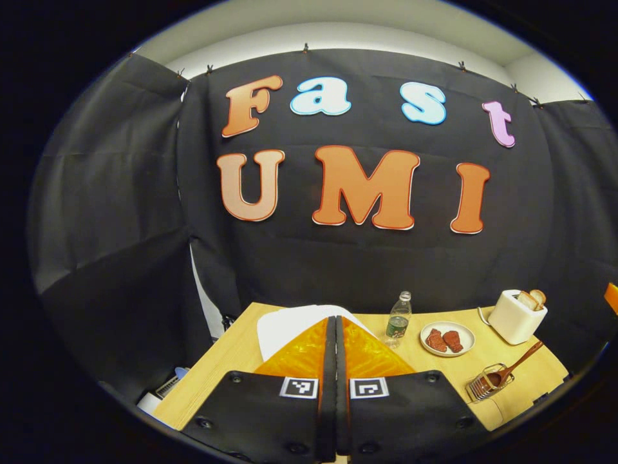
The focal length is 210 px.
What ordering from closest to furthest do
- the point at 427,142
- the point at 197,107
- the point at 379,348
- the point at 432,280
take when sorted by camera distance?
the point at 379,348
the point at 427,142
the point at 432,280
the point at 197,107

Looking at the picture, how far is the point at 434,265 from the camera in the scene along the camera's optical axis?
65.8 cm

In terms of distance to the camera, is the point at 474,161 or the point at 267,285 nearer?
the point at 474,161

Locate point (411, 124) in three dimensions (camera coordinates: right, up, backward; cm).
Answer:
(35.1, 44.0, -57.4)

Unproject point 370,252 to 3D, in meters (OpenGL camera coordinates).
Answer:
(0.220, -0.083, -0.711)

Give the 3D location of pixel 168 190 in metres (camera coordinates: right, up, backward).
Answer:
(-0.648, 0.215, -0.769)

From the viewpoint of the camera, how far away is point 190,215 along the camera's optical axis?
890 mm

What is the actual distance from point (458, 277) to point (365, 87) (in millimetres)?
924

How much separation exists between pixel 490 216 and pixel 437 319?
510 millimetres

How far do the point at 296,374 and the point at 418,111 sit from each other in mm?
857

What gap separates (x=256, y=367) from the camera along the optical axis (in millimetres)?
452

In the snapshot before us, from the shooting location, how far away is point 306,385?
62 mm

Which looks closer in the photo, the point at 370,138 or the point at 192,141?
the point at 370,138

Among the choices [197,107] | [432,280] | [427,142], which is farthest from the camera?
[197,107]

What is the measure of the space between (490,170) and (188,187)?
1317 millimetres

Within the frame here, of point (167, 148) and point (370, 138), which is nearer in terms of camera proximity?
point (370, 138)

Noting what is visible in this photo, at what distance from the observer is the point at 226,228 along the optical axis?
2.991 ft

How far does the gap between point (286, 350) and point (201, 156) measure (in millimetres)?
1022

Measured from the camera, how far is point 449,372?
34.5cm

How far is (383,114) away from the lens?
1.933 feet

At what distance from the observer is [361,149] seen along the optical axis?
63.6 centimetres

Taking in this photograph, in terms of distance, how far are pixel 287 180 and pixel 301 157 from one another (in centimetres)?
10.9

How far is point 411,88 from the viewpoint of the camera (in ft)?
1.77
